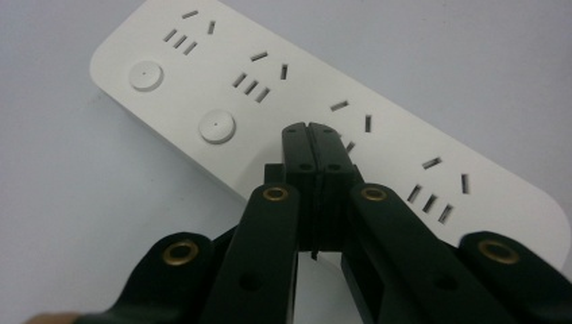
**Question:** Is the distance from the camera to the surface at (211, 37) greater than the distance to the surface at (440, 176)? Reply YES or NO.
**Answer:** YES

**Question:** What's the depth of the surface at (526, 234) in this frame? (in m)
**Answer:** It's about 0.102 m away.

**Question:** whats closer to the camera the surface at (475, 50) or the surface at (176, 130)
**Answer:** Closer: the surface at (176, 130)

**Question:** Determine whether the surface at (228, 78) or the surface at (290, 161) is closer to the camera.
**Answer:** The nearer one is the surface at (290, 161).

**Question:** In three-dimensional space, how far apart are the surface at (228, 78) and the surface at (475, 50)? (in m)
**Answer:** It's about 0.135 m.

